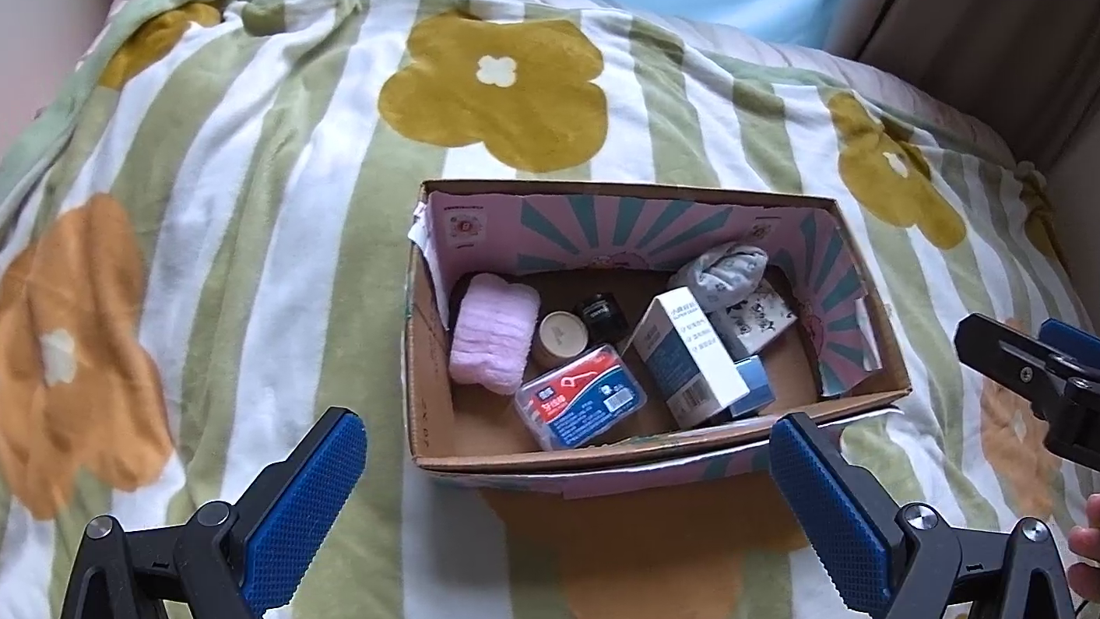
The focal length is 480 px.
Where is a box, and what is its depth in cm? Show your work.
Position in the image: (574, 238)
Edges: (653, 485), (661, 186)
Apparent span = sqrt((661 - 653)^2 + (485 - 186)^2) = 299 px
True span: about 20.0 cm
Distance from the camera = focal length * true span / apparent span = 480 * 20.0 / 299 = 32.1 cm
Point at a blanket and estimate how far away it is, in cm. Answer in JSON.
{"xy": [180, 274], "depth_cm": 29.8}
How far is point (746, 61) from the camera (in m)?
0.676
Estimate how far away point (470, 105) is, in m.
0.468
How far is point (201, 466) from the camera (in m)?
0.250
